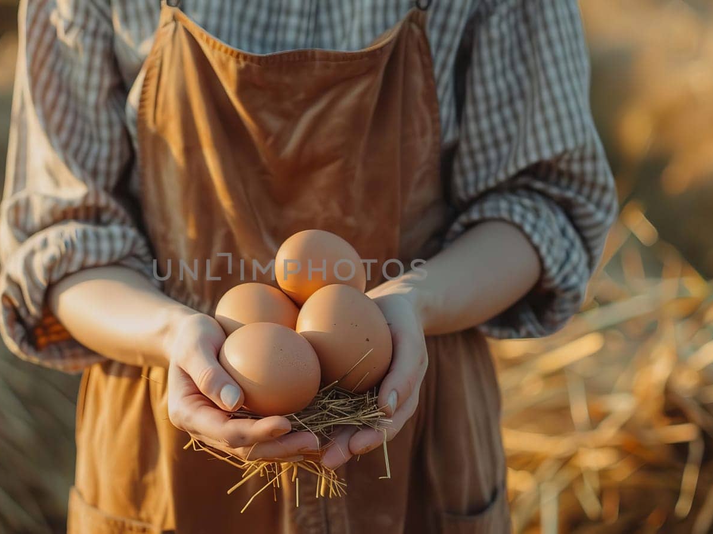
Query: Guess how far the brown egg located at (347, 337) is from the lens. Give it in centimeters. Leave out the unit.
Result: 71.1
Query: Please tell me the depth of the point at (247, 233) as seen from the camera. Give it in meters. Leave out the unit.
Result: 0.781
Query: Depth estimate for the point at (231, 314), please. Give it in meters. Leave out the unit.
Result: 0.734
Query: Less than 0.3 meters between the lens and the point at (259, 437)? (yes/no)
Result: No.
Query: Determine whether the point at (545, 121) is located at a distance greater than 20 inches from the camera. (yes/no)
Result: Yes.
